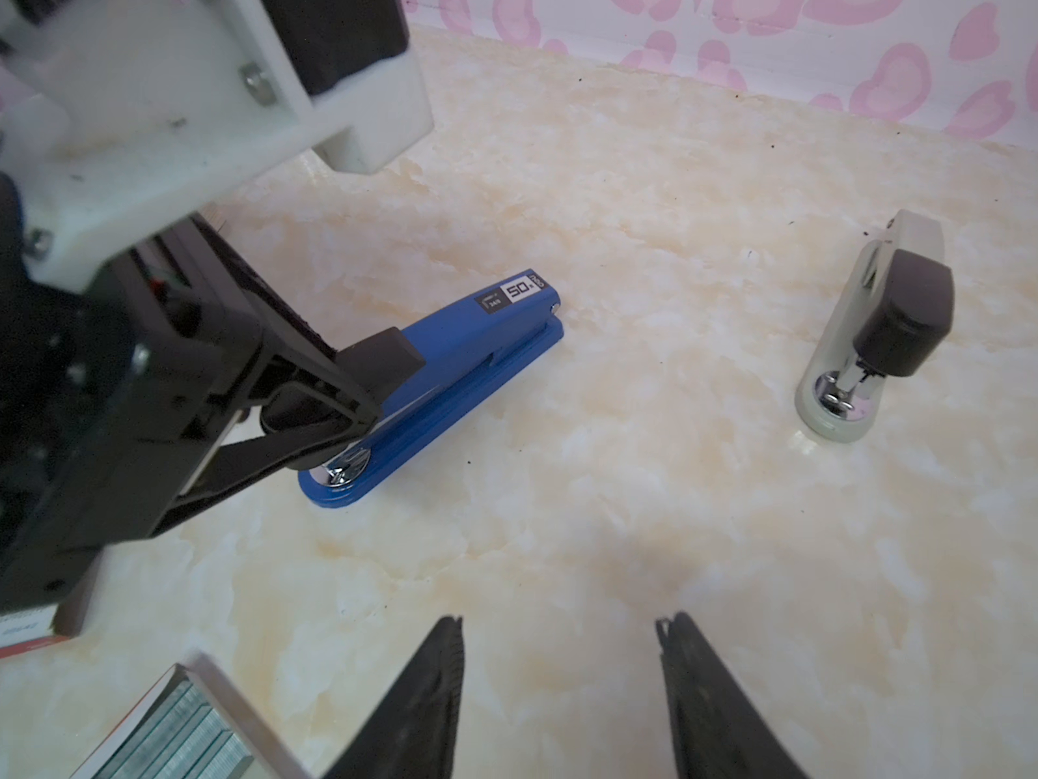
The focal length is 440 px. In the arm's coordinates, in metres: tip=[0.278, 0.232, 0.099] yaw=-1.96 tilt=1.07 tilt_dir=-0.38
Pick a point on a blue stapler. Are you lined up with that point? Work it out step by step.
Blue stapler: pixel (461, 356)
Where the gripper would land if lowered straight down: (560, 670)
Gap right in the image ~ -0.044 m
Gap up in the image ~ 0.114 m
Image right, in the arm's axes = (cos(yaw), sin(yaw)) = (cos(-1.96), sin(-1.96)) = (-0.379, -0.925)
Image up, in the arm's axes = (-sin(yaw), cos(yaw)) = (0.925, -0.379)
Move = gap right * image right + gap up * image up = -0.044 * (-0.379, -0.925) + 0.114 * (0.925, -0.379) = (0.122, -0.003) m
Target = tip + move = (0.278, 0.232) + (0.122, -0.003) = (0.400, 0.229) m
Distance to move = sqrt(0.122**2 + (-0.003)**2) = 0.122 m
Lined up (within 0.02 m)? 0.122 >= 0.02, so no
